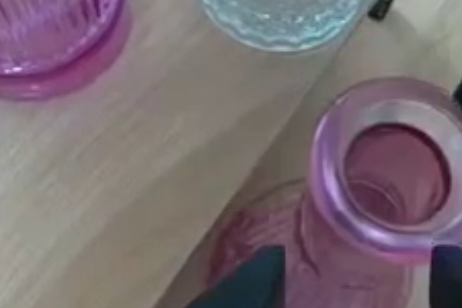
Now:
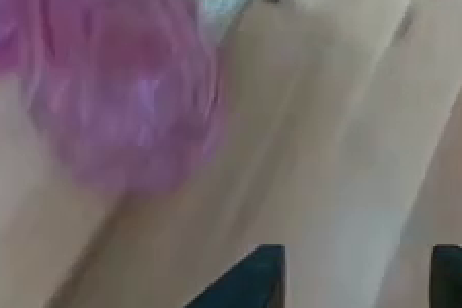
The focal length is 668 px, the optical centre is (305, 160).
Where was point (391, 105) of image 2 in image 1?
out of view
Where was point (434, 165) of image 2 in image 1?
out of view
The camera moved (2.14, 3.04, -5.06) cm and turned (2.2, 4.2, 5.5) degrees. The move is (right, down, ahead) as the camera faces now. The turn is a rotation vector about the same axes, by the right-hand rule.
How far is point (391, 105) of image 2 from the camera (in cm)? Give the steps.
Match in image 1: out of view, so can't triangulate
Depth ≈ 33.7 cm
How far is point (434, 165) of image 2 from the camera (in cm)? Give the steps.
Match in image 1: out of view, so can't triangulate
Depth ≈ 32.7 cm
